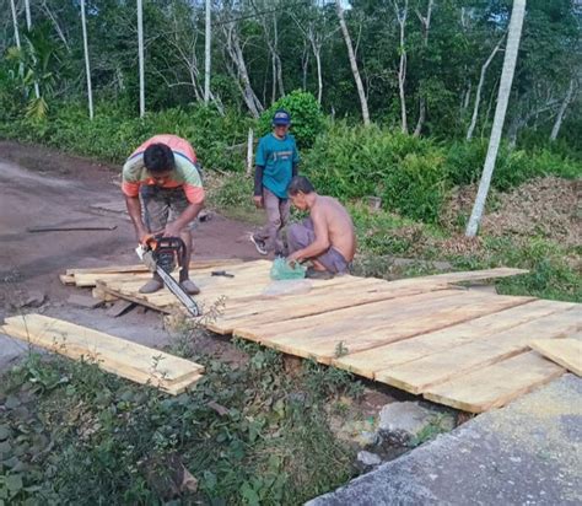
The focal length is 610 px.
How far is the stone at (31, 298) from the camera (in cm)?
502.0
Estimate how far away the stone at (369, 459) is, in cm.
298.2
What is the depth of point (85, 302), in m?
4.99
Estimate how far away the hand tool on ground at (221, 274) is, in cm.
578.1
